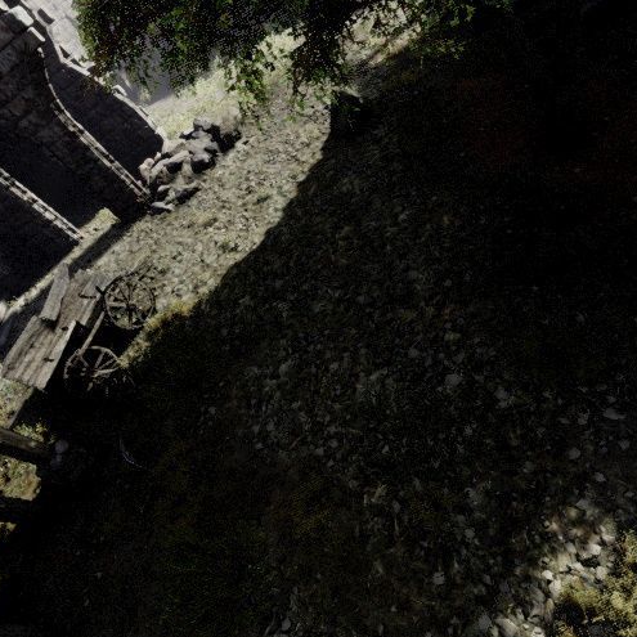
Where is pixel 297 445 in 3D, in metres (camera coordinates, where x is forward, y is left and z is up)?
(6.62, 0.32, -2.05)

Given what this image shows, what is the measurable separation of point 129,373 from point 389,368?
5.57m

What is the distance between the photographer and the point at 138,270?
11.9m

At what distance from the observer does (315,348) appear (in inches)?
298

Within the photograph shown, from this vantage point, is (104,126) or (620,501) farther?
(104,126)

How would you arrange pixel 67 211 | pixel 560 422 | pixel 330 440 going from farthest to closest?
pixel 67 211
pixel 330 440
pixel 560 422

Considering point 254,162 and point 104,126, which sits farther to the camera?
point 104,126

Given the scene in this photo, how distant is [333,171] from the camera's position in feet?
34.5

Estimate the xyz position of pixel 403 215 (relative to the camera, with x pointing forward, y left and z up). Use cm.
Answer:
(850, -178, 213)

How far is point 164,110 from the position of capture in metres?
19.2

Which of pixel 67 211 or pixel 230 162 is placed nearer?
pixel 230 162

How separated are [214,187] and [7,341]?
7.71 meters

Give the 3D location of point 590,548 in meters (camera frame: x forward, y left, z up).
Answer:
(4.19, -2.90, -2.45)

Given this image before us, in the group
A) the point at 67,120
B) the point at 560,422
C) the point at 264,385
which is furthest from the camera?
the point at 67,120

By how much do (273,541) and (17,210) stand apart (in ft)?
43.2

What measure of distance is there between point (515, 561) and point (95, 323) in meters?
9.39

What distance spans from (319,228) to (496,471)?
6.36 m

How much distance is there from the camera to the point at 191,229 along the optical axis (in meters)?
11.9

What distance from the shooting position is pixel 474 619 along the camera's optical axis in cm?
427

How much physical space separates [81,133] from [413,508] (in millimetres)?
12826

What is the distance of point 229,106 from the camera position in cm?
1642

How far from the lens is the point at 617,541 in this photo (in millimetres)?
4142

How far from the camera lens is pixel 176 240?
39.2ft
